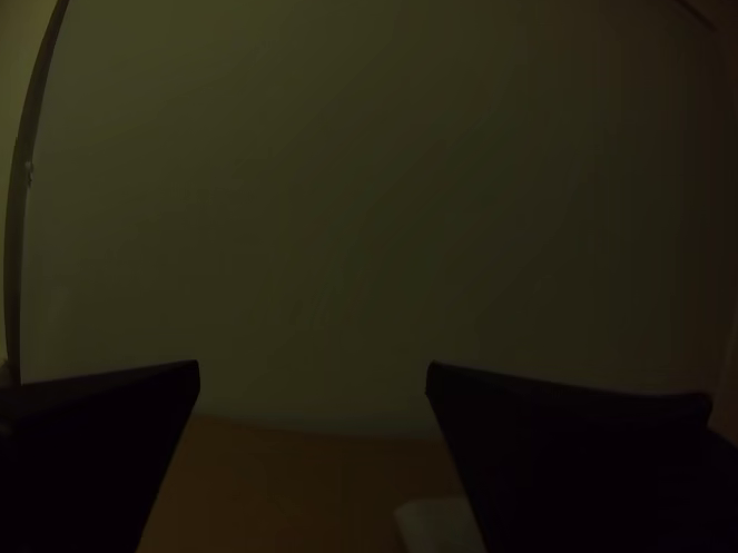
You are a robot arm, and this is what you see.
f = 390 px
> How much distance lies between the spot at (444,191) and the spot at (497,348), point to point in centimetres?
28.9 centimetres
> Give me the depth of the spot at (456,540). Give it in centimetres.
33.6 centimetres
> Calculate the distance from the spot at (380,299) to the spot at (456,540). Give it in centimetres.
38.6 centimetres
